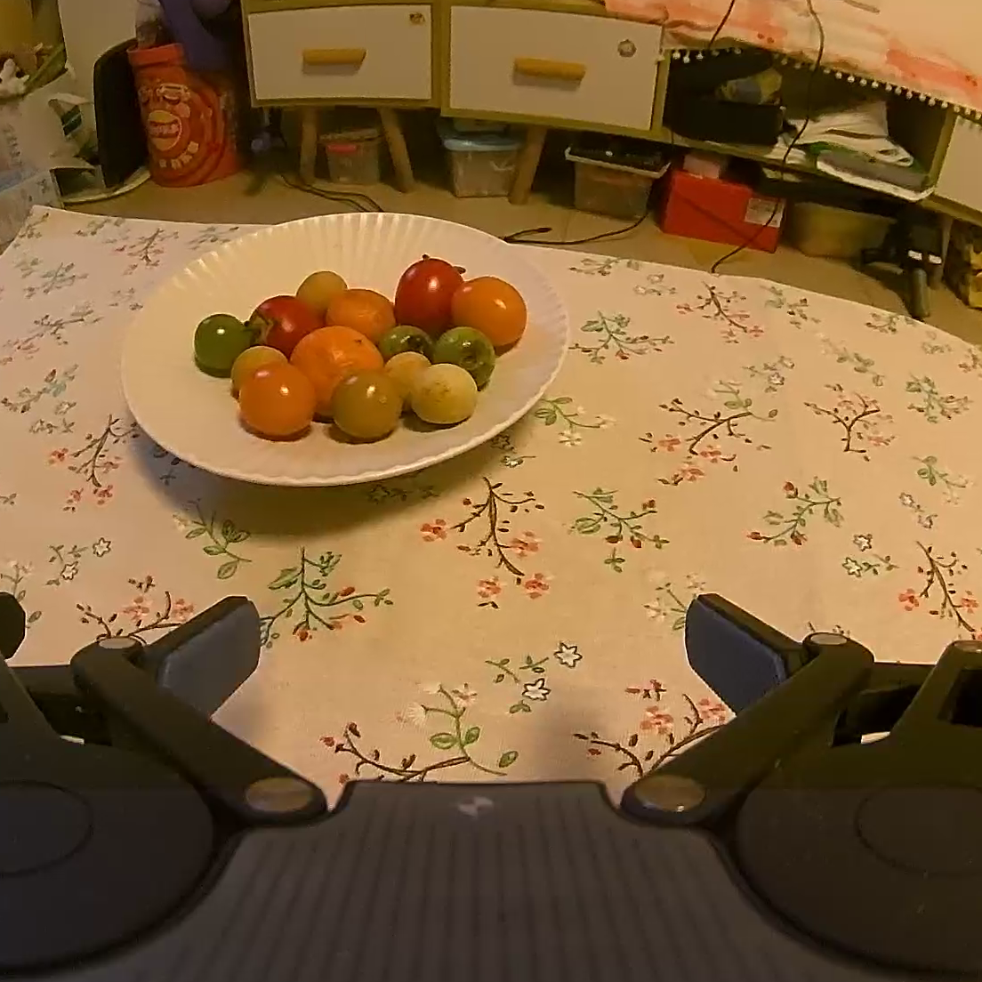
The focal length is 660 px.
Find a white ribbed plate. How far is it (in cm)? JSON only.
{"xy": [183, 406], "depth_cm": 27.0}
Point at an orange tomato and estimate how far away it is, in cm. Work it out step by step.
Pixel: (489, 306)
Opposite edges: (457, 290), (524, 327)
Size in pixels = sqrt((524 - 457)**2 + (327 - 290)**2) = 77 px
Physical size ~ 3.6 cm
Depth = focal length * physical size / size in pixels = 660 * 3.6 / 77 = 30.9 cm
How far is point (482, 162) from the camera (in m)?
1.183
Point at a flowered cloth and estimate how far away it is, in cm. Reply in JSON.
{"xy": [825, 462], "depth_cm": 28.9}
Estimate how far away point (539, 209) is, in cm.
120.9
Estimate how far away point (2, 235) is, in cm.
117.8
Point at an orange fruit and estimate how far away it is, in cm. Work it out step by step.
Pixel: (361, 309)
Opposite edges: (331, 299), (394, 324)
Size in pixels = sqrt((394 - 331)**2 + (324 - 299)**2) = 68 px
Physical size ~ 3.4 cm
Depth = focal length * physical size / size in pixels = 660 * 3.4 / 68 = 33.0 cm
